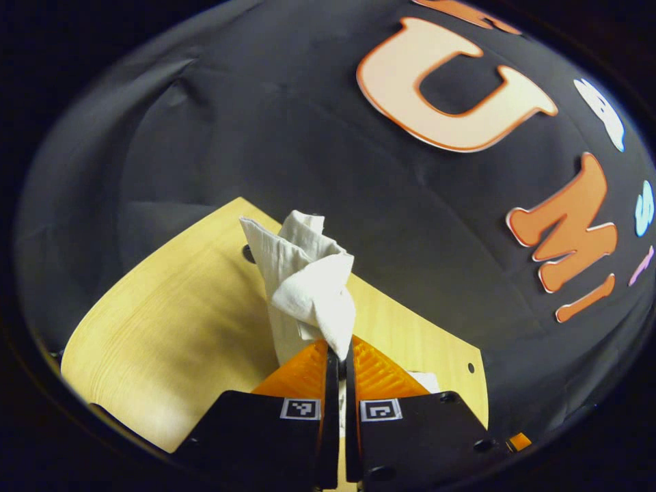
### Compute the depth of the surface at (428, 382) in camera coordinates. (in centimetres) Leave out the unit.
39.4

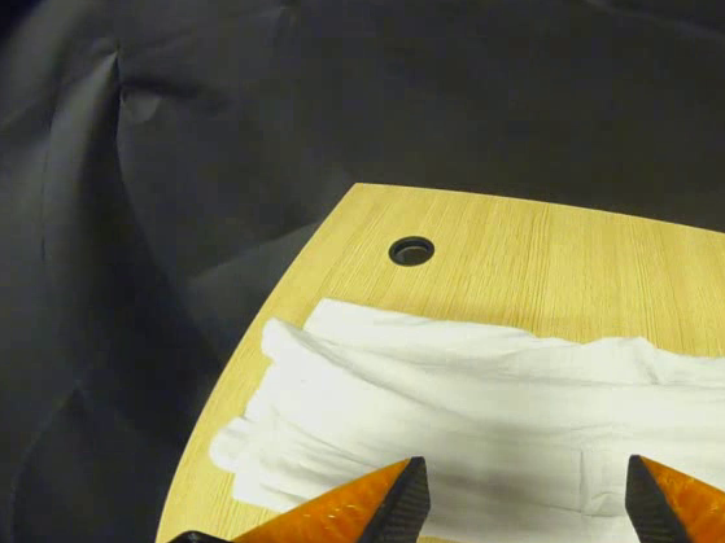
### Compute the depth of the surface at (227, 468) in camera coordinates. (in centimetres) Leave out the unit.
31.1

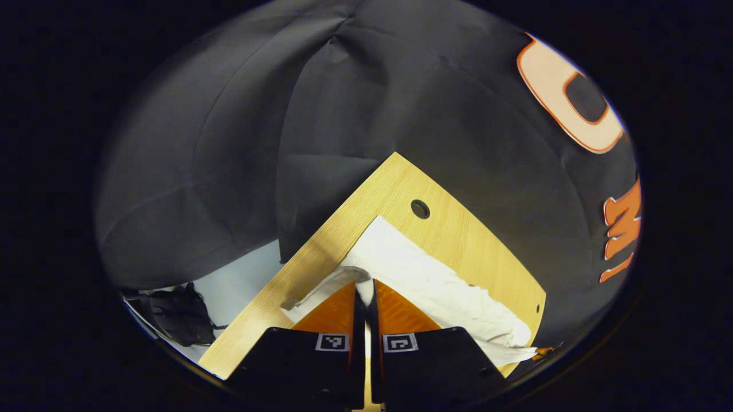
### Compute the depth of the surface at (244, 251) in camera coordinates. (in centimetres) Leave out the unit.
69.7

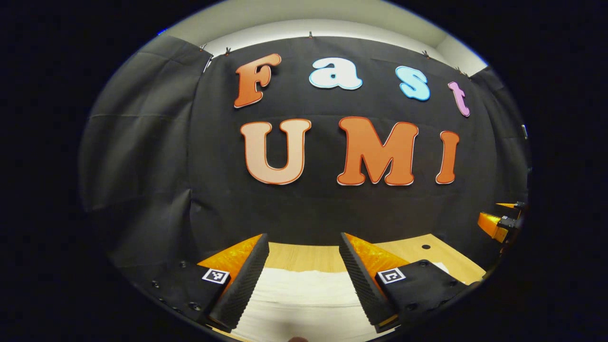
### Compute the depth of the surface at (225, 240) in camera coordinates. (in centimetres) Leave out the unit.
70.7

